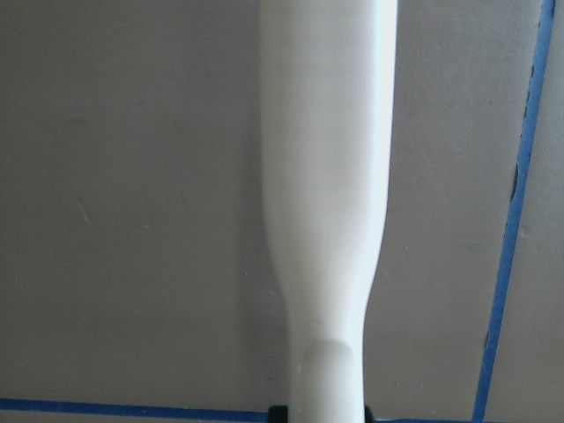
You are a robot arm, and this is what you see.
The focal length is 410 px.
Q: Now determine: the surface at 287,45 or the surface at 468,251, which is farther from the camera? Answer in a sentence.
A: Depth comparison of the surface at 287,45 and the surface at 468,251: the farther is the surface at 468,251.
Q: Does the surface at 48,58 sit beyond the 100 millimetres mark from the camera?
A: yes
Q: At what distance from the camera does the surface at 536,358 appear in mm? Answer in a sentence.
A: The surface at 536,358 is at a depth of 342 millimetres.
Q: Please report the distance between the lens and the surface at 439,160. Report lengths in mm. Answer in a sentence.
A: The depth of the surface at 439,160 is 312 millimetres.
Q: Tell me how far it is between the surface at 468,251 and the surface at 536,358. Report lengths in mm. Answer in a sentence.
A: The distance separating the surface at 468,251 and the surface at 536,358 is roughly 114 millimetres.
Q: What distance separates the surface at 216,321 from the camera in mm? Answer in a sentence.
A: The distance from the camera to the surface at 216,321 is 327 millimetres.
